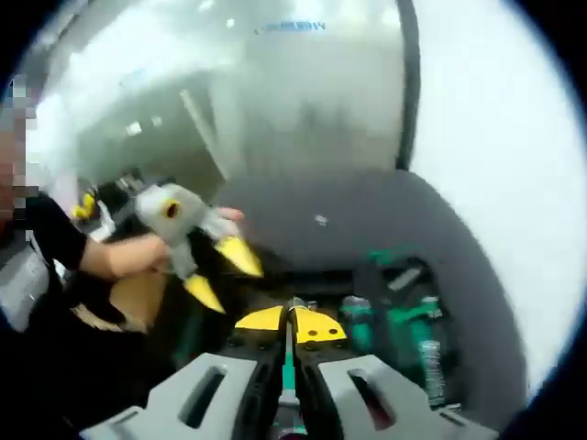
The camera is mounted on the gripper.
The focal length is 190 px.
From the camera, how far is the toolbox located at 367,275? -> ~9.9 in
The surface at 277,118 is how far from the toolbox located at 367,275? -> ~23.7 in
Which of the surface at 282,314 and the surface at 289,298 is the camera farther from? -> the surface at 289,298
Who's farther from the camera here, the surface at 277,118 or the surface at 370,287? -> the surface at 277,118
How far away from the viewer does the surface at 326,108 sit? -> ~23.6 in
